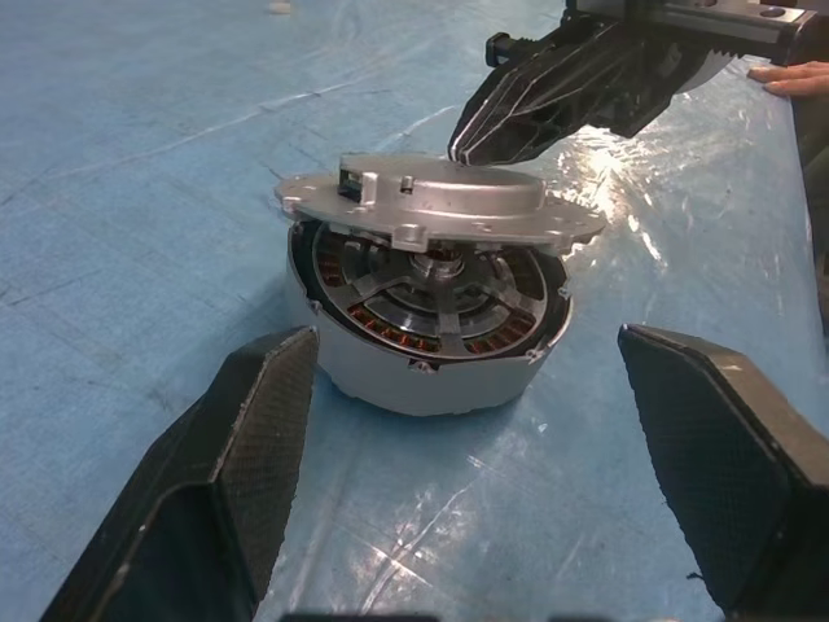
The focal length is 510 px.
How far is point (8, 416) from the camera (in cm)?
13.7
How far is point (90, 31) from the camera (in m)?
0.30
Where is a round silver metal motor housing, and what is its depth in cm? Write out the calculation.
Location: (435, 323)
Edge pixels: (289, 264), (571, 311)
Span in pixels = √((571 - 289)² + (311 - 264)²) = 286 px
Real span ≈ 8.8 cm
Distance from the camera = focal length · real span / span in pixels = 510 · 8.8 / 286 = 15.7 cm
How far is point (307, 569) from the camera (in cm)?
12.6
